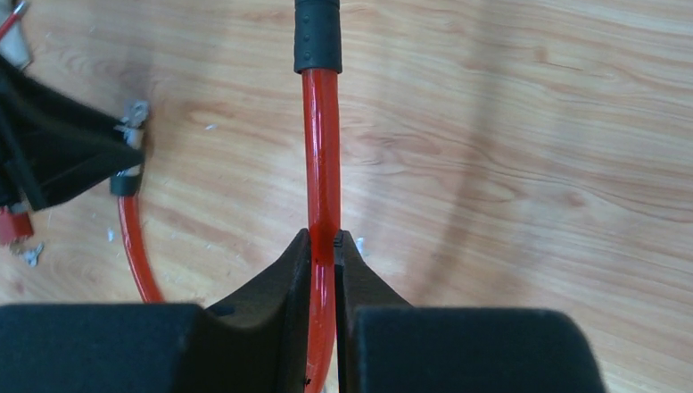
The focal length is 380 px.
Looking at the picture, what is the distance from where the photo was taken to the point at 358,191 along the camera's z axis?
0.263 metres

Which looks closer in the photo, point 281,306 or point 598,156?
point 281,306

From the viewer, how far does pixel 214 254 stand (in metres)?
0.317

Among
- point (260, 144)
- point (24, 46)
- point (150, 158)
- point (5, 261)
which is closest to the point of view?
point (260, 144)

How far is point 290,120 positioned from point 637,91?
20.8 centimetres

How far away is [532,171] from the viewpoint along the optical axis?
0.222 meters

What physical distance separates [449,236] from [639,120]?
0.118 m

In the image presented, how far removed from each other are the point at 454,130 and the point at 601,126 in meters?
0.077

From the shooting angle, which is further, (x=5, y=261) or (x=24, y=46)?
(x=5, y=261)

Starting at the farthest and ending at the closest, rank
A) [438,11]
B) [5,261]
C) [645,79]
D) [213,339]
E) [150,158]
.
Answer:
[5,261] → [150,158] → [438,11] → [645,79] → [213,339]

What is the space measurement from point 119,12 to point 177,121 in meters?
0.118

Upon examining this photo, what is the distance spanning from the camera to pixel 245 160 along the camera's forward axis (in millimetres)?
296

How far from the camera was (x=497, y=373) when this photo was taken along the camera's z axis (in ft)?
0.102

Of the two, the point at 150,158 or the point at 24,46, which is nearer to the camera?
the point at 150,158

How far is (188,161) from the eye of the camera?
31.8cm

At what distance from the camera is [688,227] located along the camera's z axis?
0.647 ft

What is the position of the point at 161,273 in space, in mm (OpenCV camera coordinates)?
(-166, 69, 342)

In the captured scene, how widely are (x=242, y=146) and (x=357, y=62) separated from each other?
110 mm

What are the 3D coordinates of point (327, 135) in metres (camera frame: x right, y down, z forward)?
(-0.006, -0.020, 0.126)

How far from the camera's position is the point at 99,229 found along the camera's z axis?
369mm

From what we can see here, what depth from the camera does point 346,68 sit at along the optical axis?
25.8cm

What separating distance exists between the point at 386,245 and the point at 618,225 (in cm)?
13.2

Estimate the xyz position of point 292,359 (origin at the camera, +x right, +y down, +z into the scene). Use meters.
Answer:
(-0.013, 0.039, 0.093)
